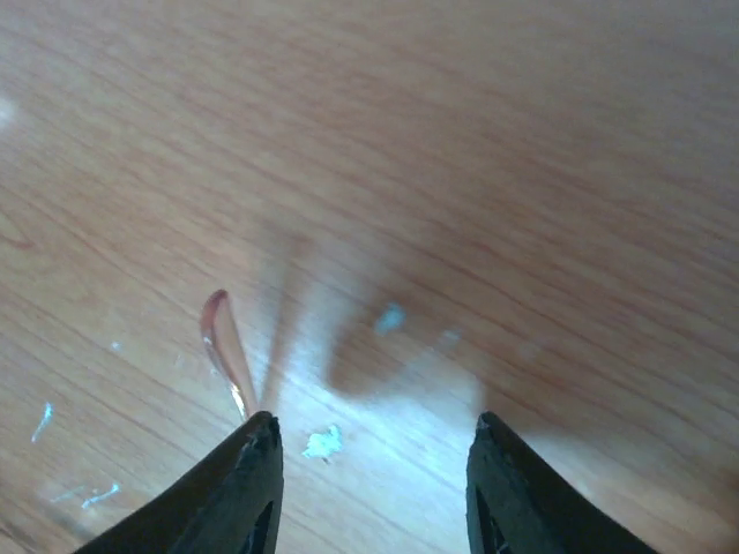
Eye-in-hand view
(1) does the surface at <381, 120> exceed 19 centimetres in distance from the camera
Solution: No
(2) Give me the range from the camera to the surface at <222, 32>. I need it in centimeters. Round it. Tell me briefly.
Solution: Around 9 centimetres.
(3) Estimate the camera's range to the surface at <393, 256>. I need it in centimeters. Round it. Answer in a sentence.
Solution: It's 10 centimetres away.
